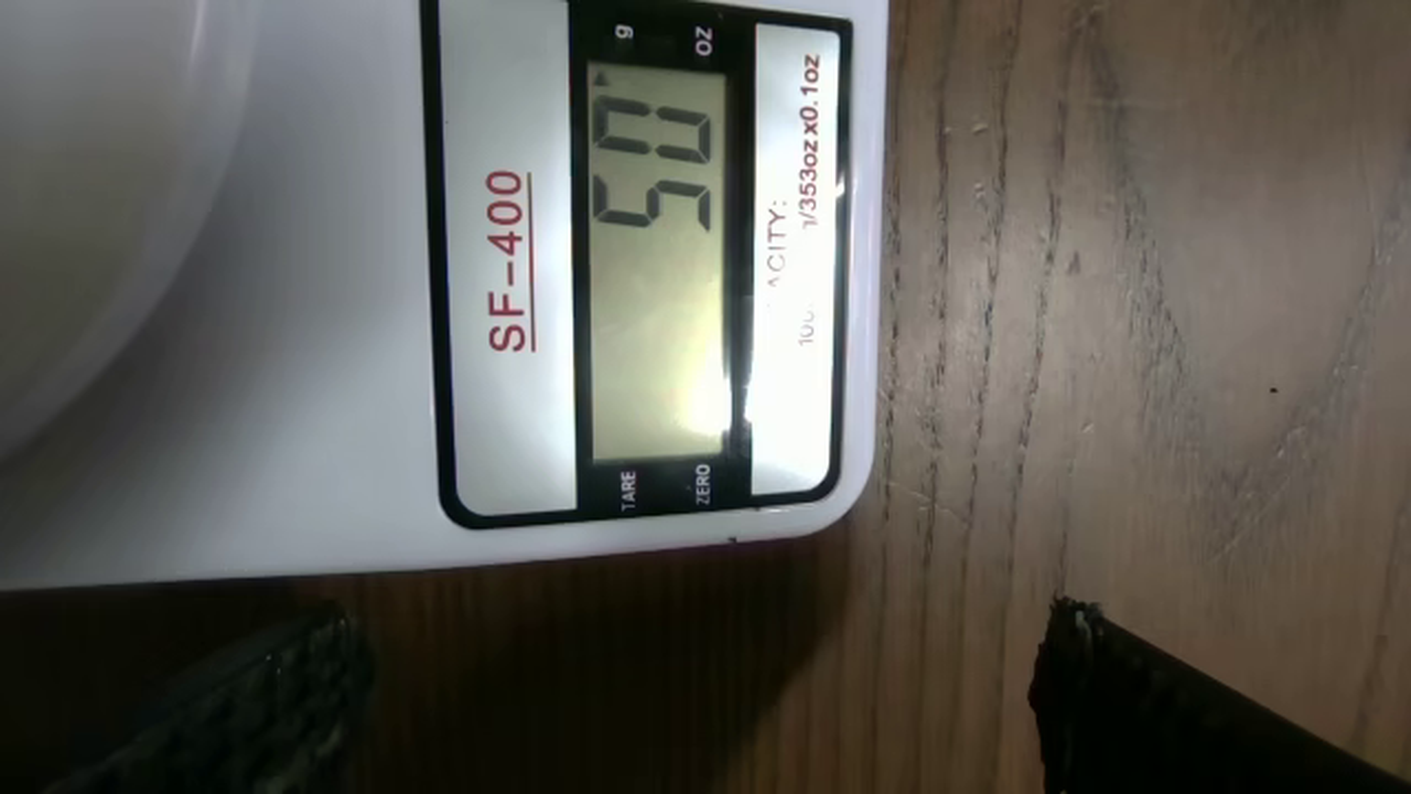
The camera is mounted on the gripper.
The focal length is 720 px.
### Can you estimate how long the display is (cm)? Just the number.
5.1

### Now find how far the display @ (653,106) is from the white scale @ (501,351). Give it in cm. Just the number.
3.7

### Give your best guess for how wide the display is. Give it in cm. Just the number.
1.8

